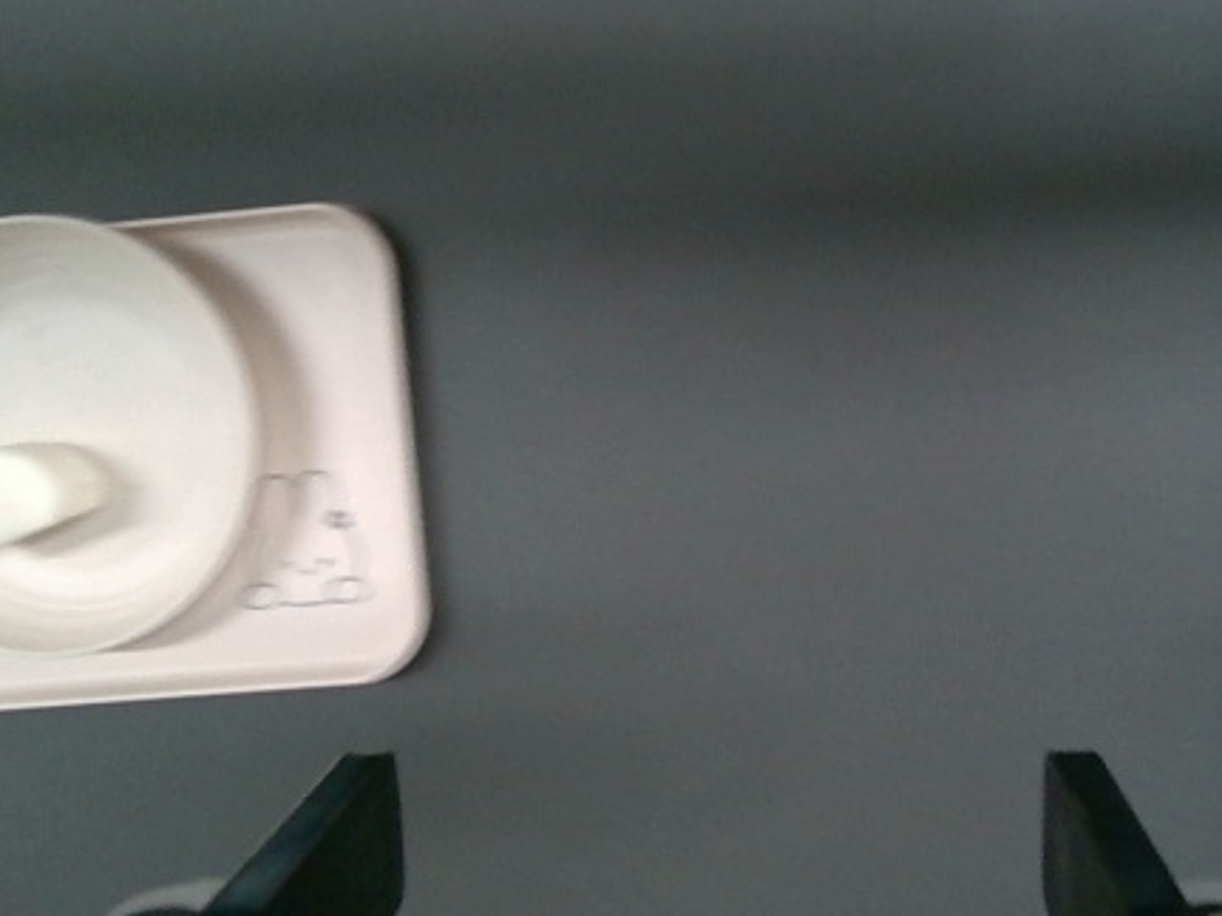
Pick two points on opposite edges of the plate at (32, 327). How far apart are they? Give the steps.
Real size ~ 20.3 cm
Edge pixels: (59, 219), (59, 650)
Size in pixels = 650 - 219 = 431 px
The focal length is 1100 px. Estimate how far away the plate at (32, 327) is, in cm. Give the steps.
Distance = focal length * real size / size in pixels = 1100 * 20.3 / 431 = 51.8 cm
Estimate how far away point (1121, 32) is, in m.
0.50
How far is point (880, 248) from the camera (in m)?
0.51
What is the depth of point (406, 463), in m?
0.51
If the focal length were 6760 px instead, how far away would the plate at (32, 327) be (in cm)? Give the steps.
Distance = focal length * real size / size in pixels = 6760 * 20.3 / 431 = 318.4 cm
